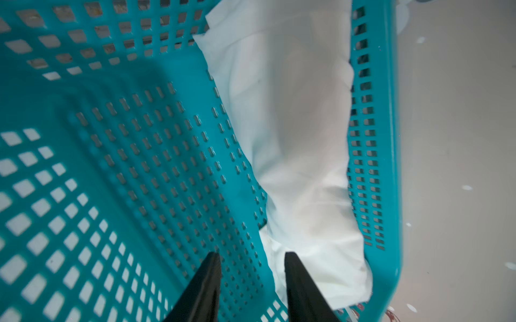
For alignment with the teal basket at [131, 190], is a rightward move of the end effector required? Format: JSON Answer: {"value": false}
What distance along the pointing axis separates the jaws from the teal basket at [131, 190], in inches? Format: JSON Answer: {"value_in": 2.0}
